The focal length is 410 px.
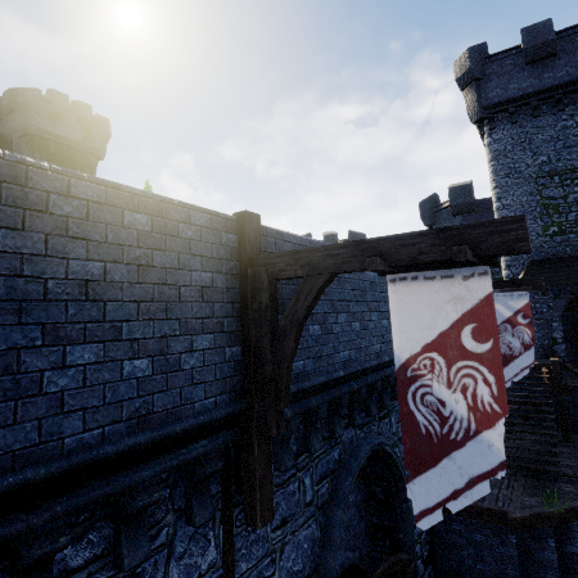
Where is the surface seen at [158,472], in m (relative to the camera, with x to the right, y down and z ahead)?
(-1.35, 1.86, 4.29)

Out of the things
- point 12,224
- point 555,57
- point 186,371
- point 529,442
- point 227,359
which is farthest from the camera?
point 555,57

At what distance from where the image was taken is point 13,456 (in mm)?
3045

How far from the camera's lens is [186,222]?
478cm

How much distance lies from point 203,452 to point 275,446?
2221 millimetres

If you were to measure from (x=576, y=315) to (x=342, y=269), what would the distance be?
69.5ft

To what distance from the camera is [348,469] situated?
29.2ft

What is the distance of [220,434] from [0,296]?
3.11m

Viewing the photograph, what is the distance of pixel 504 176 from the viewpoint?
72.7 ft

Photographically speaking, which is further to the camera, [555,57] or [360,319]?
[555,57]

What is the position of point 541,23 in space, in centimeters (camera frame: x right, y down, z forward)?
(1259, -1336, 2053)

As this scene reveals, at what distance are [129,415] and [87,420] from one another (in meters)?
0.43

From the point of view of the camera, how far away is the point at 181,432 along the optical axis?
445 cm

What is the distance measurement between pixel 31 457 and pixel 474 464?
4.16m

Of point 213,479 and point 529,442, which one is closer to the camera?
point 213,479

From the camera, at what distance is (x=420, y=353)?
191 inches

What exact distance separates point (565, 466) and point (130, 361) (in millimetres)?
17000

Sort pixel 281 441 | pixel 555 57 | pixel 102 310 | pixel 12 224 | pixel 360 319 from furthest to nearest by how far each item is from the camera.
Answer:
pixel 555 57, pixel 360 319, pixel 281 441, pixel 102 310, pixel 12 224

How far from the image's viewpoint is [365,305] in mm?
9639

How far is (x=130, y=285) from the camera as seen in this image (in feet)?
13.2

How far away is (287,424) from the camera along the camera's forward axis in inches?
266

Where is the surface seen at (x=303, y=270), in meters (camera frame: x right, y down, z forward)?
(0.17, -0.25, 5.07)

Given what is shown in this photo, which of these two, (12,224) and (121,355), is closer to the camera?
(12,224)
